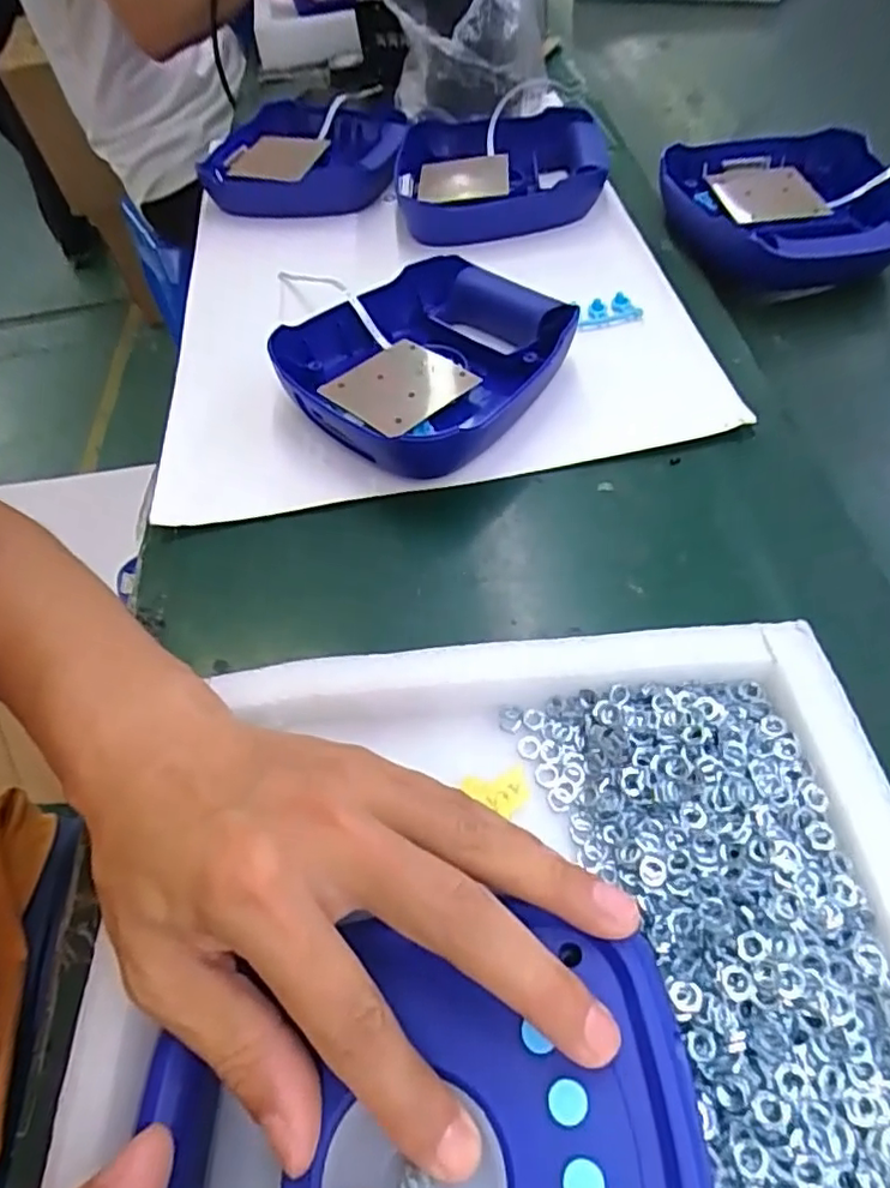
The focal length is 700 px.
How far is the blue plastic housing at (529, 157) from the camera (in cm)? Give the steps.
Edge pixels: (396, 188), (609, 165)
Real size ≈ 20.0 cm
Size in the image = √((609 − 396)² + (188 − 165)²) = 214 px
Depth = focal length × real size / size in the image = 700 × 20.0 / 214 = 65.4 cm
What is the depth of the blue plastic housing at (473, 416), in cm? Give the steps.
Edge pixels: (318, 426), (575, 305)
Real size ≈ 19.5 cm
Size in the image = √((575 − 318)² + (426 − 305)²) = 284 px
Depth = focal length × real size / size in the image = 700 × 19.5 / 284 = 48.1 cm
